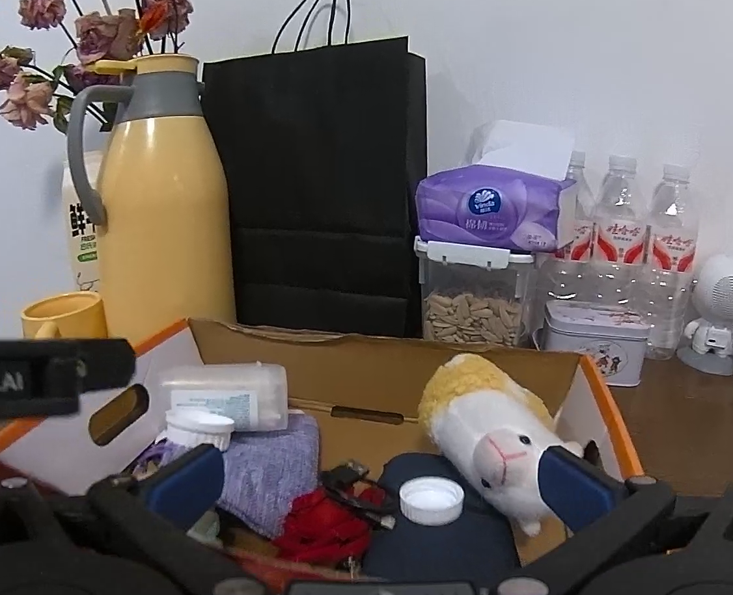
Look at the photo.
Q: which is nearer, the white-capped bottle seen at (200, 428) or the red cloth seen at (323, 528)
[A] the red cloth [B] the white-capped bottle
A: A
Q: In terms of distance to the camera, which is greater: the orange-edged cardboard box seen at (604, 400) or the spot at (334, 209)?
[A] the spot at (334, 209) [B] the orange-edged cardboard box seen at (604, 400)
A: A
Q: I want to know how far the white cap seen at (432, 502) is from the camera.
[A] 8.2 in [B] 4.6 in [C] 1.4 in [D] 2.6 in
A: A
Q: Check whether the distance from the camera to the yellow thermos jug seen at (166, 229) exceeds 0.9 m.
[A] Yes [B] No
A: B
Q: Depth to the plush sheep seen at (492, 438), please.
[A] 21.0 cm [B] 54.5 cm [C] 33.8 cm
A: A
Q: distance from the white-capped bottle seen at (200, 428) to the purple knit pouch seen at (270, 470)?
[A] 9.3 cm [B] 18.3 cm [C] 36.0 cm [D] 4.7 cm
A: D
